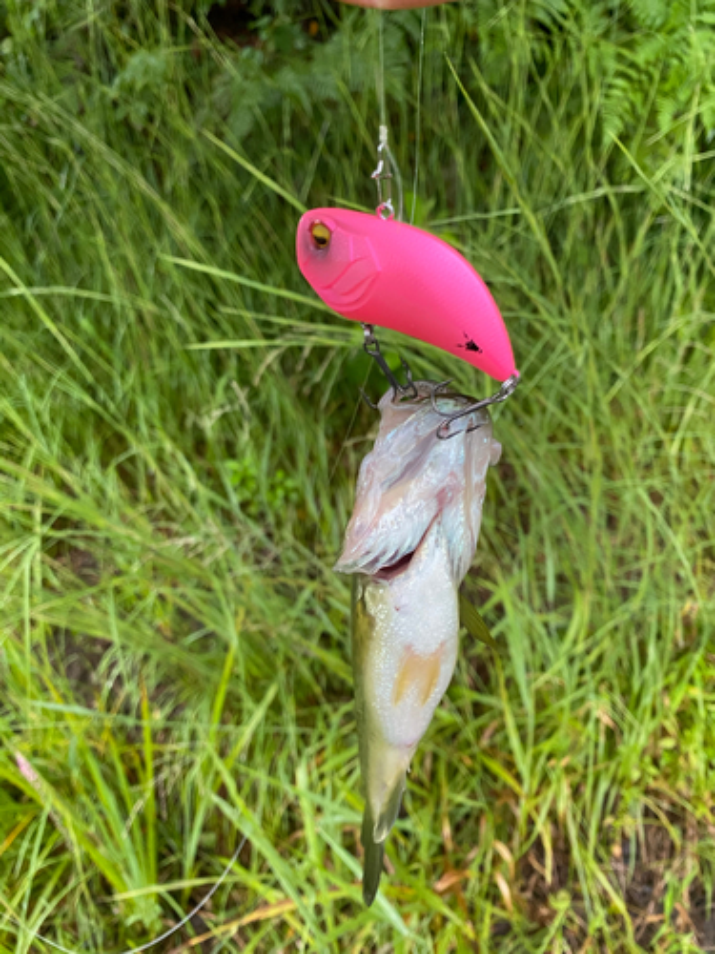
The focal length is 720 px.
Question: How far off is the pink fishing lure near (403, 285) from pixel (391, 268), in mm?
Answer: Approximately 5 mm.

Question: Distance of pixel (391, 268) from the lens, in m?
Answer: Approximately 0.189 m.

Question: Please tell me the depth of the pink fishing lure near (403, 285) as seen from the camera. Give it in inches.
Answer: Approximately 7.5 in.

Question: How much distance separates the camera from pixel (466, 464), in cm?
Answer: Approximately 21.1 cm.

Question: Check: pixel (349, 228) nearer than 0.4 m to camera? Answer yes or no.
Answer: Yes.

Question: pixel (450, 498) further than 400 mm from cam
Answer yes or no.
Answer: No.

